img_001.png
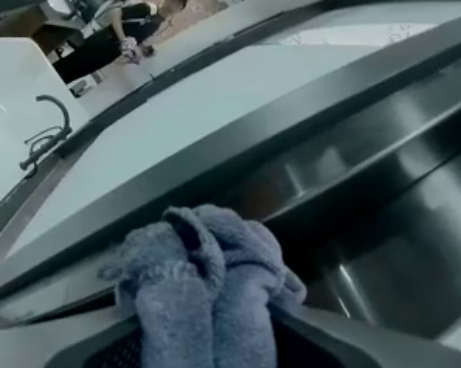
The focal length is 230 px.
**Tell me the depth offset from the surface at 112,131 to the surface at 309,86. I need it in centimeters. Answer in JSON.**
{"answer_cm": -114.8}

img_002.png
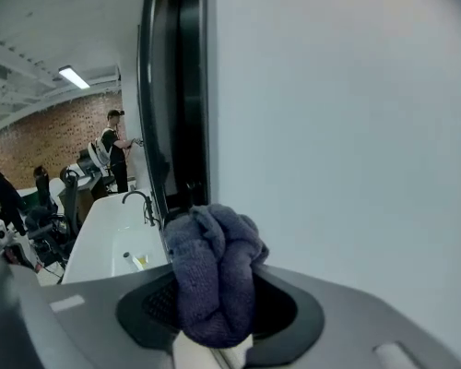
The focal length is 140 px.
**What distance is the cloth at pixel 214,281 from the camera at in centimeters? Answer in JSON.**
{"answer_cm": 6.3}

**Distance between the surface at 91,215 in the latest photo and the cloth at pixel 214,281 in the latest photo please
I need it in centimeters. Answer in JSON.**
{"answer_cm": 186.6}

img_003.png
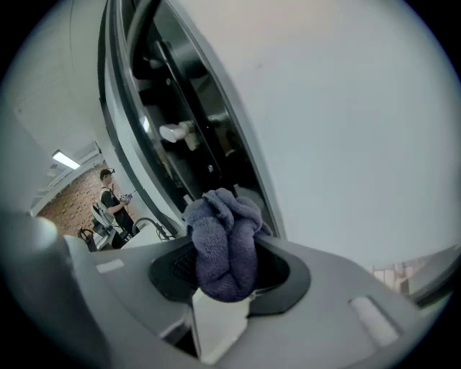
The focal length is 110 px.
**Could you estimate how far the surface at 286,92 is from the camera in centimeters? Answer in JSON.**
{"answer_cm": 7.1}

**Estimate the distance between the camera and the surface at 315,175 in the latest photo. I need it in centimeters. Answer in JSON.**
{"answer_cm": 9.7}

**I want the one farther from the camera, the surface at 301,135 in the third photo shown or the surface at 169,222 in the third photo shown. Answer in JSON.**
{"answer": "surface at 169,222 in the third photo shown"}

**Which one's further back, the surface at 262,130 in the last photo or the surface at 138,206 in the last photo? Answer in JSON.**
{"answer": "surface at 138,206 in the last photo"}

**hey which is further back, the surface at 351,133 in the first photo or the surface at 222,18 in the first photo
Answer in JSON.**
{"answer": "surface at 222,18 in the first photo"}

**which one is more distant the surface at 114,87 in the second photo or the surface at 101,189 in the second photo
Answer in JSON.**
{"answer": "surface at 114,87 in the second photo"}

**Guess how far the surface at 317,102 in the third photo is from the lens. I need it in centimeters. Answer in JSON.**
{"answer_cm": 6.4}

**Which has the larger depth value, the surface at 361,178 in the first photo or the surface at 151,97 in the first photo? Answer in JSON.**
{"answer": "surface at 151,97 in the first photo"}

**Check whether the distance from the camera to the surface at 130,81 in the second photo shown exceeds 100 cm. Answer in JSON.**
{"answer": true}

